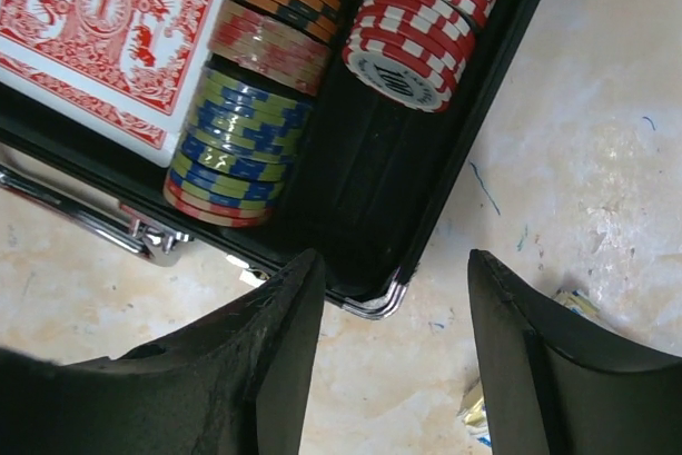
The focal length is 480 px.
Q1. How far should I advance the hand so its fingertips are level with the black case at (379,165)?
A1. 48mm

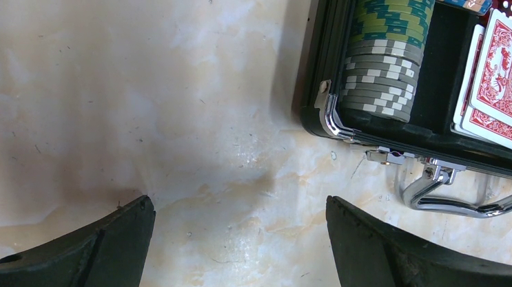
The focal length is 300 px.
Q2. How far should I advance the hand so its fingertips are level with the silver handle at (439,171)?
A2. 33mm

